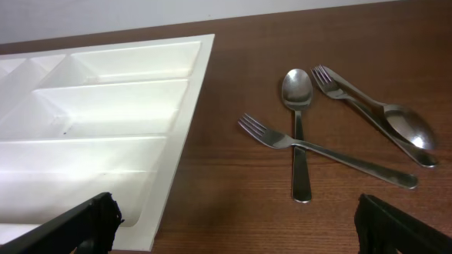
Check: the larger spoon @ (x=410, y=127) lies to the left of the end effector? nope
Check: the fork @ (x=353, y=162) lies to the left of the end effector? nope
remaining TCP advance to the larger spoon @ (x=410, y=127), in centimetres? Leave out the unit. 17
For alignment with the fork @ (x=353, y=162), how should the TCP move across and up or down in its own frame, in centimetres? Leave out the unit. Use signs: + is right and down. (13, 9)
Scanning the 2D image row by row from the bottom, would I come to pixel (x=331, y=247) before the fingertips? yep
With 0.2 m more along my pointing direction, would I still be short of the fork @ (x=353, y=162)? nope
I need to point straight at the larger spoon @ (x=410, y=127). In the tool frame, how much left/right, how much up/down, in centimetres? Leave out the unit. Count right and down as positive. (19, 6)
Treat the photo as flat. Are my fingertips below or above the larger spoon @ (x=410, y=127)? below
